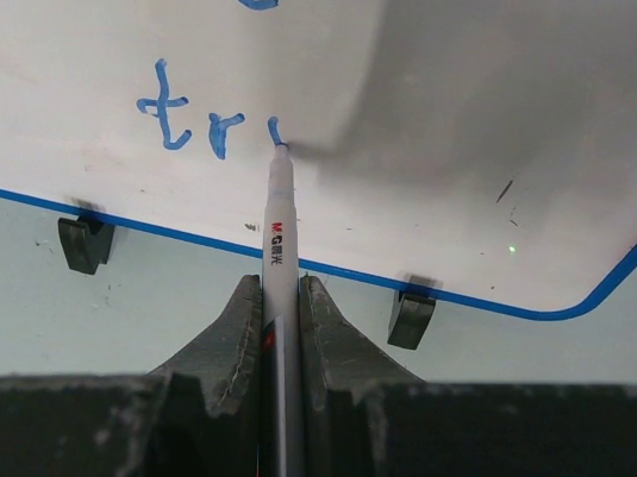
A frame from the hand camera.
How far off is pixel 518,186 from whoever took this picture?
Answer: 6.8 in
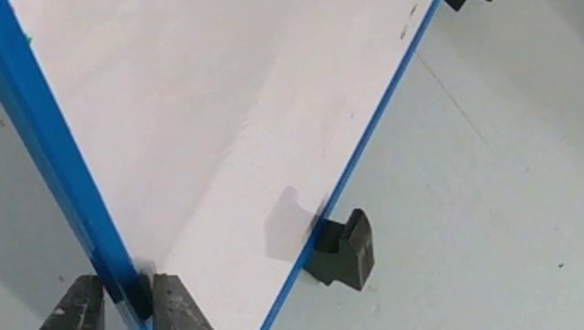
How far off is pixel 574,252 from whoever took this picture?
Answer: 14.0 in
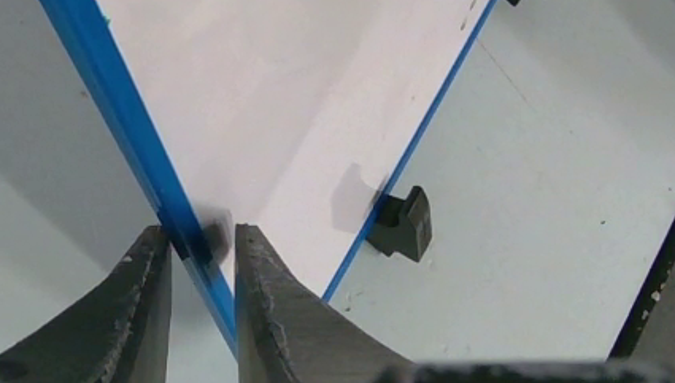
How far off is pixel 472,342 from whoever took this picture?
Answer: 11.5 in
